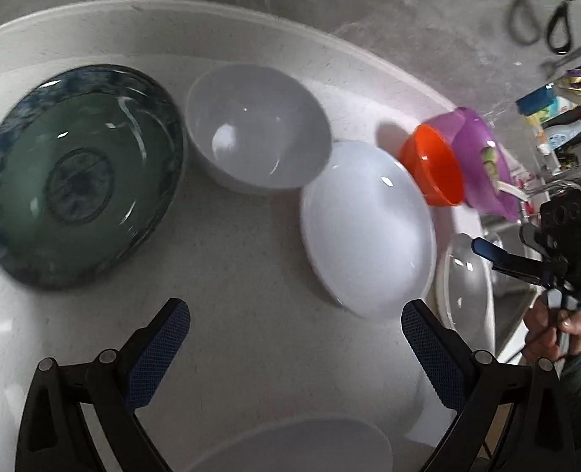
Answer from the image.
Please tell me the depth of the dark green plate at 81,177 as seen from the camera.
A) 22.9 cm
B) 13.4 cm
B
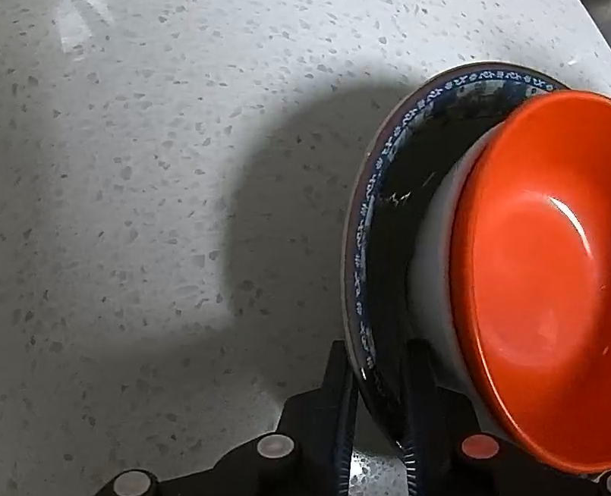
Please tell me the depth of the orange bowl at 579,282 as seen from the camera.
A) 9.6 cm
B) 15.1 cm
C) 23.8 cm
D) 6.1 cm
B
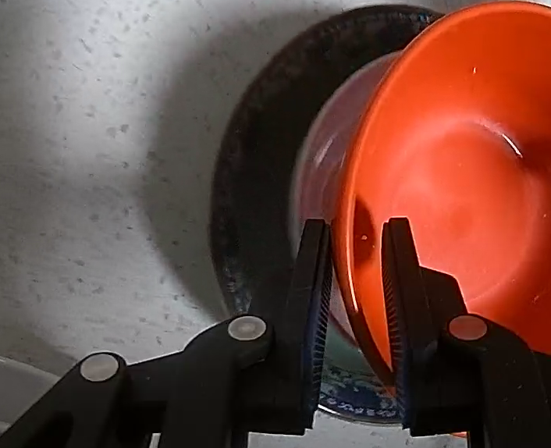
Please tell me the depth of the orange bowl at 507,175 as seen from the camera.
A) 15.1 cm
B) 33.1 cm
A
